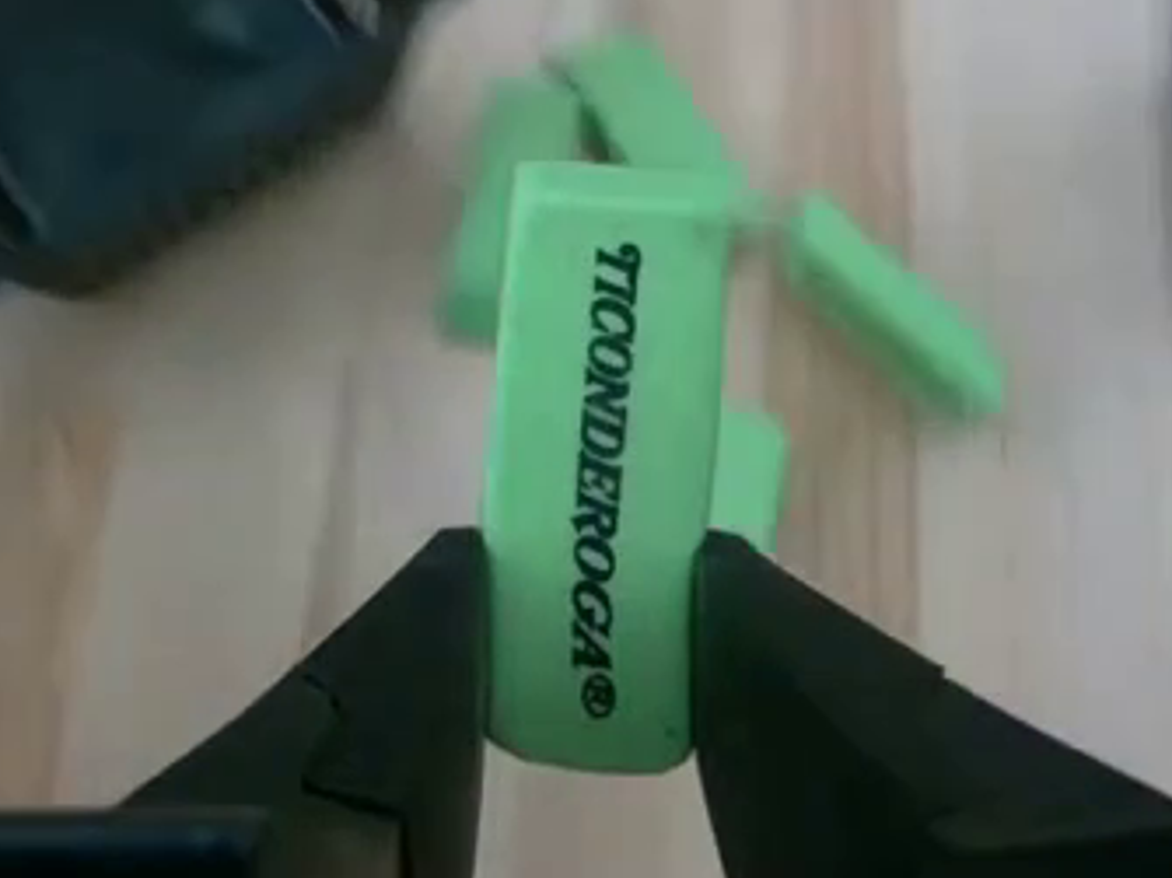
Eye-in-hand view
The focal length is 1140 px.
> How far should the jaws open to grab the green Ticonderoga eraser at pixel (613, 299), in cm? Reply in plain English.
The green Ticonderoga eraser at pixel (613, 299) measures 2.0 cm across.
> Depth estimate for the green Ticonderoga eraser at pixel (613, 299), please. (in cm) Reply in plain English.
The green Ticonderoga eraser at pixel (613, 299) is at a depth of 10.6 cm.
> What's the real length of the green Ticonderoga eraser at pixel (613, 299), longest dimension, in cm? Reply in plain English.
Based on the photo, the length of the green Ticonderoga eraser at pixel (613, 299) is estimated at 5.6 cm.
